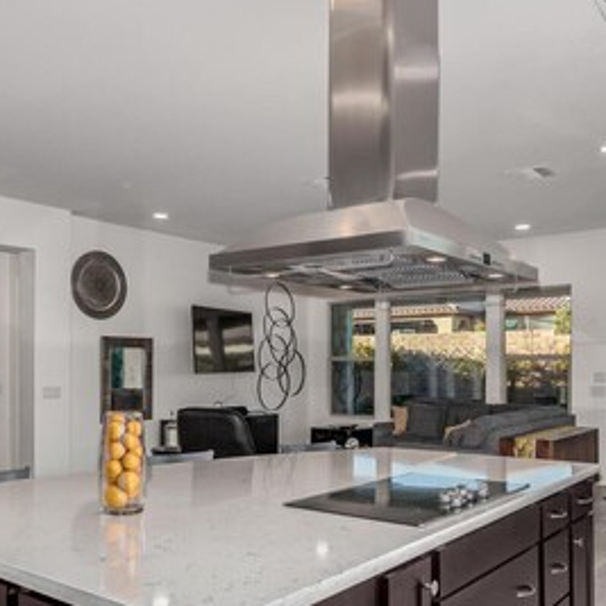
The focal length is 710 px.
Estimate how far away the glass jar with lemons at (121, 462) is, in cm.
194.4
